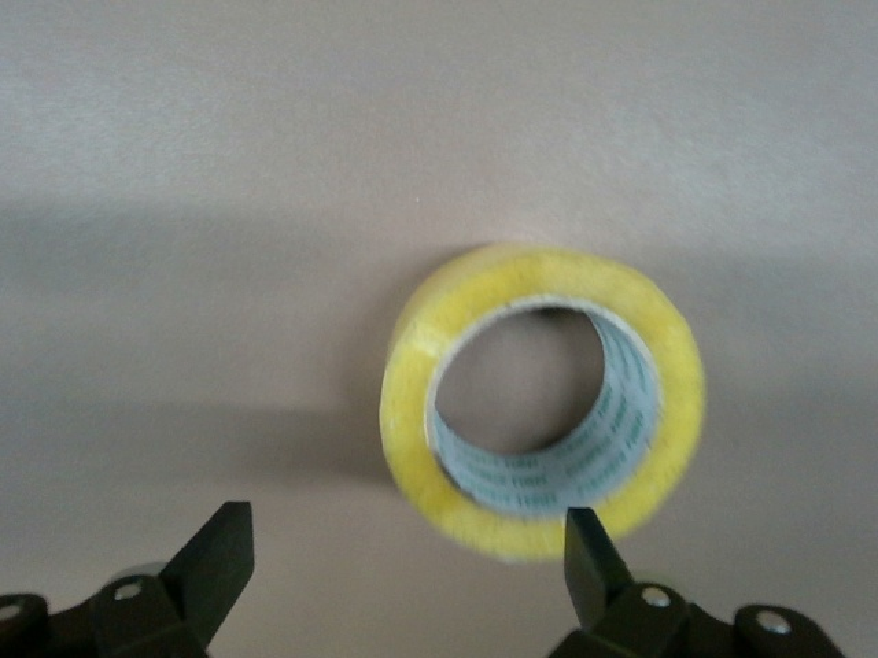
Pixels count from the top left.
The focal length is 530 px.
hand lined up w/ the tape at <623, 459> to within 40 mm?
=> no
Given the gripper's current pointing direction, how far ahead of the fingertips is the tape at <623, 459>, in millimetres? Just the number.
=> 23
